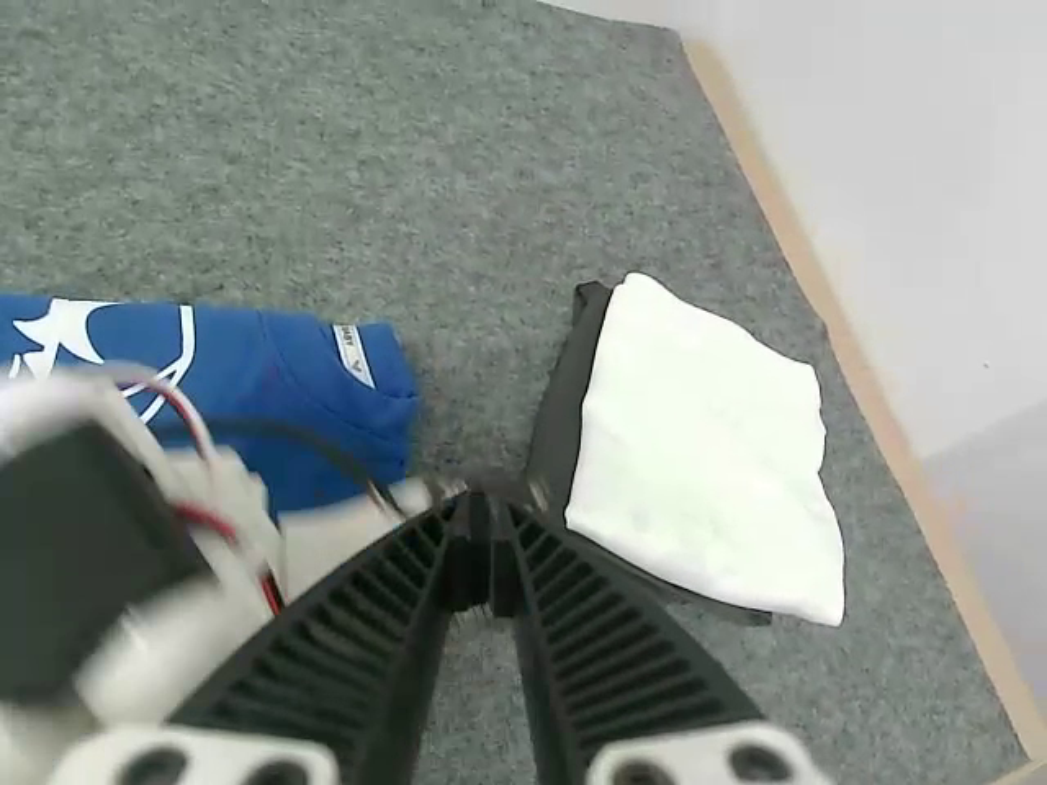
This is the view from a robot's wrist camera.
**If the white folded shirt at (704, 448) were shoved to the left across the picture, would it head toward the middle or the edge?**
the middle

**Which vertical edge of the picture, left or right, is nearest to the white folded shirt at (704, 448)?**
right

